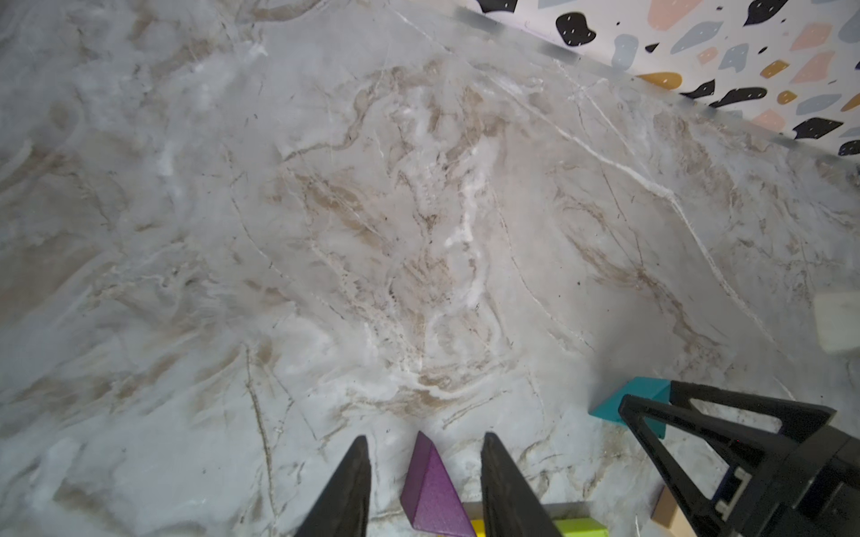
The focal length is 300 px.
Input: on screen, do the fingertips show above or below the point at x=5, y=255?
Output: below
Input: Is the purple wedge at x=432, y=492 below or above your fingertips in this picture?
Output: below
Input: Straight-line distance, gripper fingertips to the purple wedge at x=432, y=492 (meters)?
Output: 0.092
